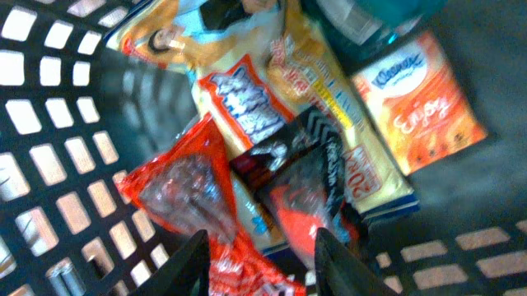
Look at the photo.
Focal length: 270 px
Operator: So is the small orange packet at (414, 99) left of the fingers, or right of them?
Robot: right
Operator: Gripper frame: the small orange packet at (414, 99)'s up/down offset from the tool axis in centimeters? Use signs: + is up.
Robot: 2.8
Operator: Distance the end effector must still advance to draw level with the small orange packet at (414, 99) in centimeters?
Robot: 8.8
